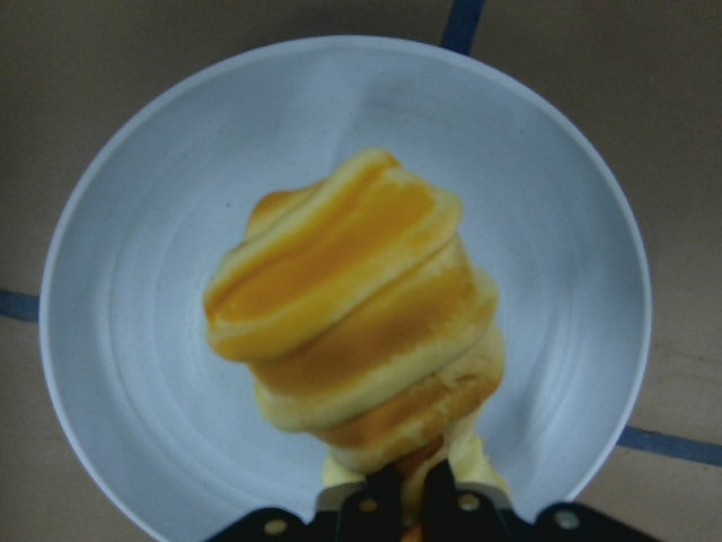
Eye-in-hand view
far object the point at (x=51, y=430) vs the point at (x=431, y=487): the point at (x=51, y=430)
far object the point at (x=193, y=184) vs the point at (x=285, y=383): the point at (x=193, y=184)
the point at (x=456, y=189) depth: 18.6 cm
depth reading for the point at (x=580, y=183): 18.4 cm
